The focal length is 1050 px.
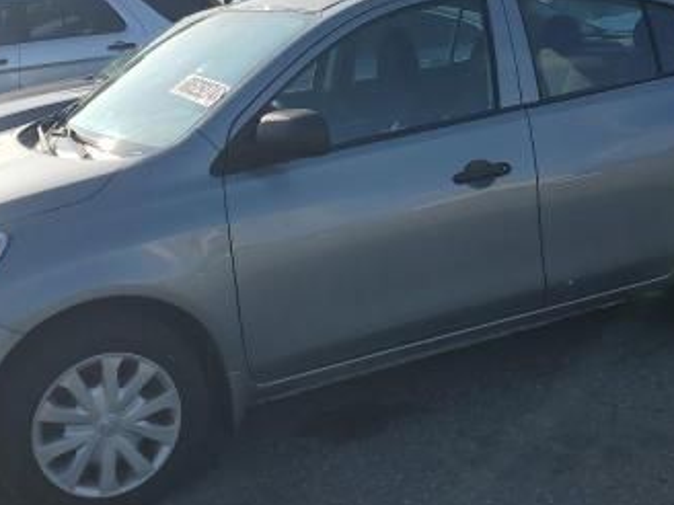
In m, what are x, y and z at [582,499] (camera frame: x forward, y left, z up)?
(3.51, -0.82, -0.82)

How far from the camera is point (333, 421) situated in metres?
4.27

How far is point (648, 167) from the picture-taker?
4334 millimetres

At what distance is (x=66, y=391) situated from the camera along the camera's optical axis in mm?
3409

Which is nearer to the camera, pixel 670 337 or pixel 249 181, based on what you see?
pixel 249 181

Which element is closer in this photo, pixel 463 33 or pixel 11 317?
pixel 11 317

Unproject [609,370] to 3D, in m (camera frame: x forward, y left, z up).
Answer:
(4.53, -1.18, -0.51)

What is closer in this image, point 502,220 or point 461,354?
point 502,220

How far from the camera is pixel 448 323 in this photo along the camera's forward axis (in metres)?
4.01

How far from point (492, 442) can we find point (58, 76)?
268 inches

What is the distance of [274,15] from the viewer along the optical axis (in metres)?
4.22

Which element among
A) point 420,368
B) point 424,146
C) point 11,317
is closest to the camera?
point 11,317

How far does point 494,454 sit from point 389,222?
3.08ft

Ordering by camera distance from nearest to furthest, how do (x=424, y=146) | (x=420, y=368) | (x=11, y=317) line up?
(x=11, y=317) → (x=424, y=146) → (x=420, y=368)

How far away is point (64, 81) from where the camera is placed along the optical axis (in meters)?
9.11

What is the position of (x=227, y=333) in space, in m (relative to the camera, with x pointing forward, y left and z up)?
(3.59, 0.37, -0.27)

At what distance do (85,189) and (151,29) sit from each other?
264 inches

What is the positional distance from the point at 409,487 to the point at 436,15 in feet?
5.91

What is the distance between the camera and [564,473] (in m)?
3.69

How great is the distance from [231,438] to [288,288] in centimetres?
77

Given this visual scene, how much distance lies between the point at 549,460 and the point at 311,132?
1.46m

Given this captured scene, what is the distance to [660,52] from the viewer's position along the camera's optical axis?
4.51 m

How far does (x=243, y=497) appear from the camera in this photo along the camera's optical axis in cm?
369
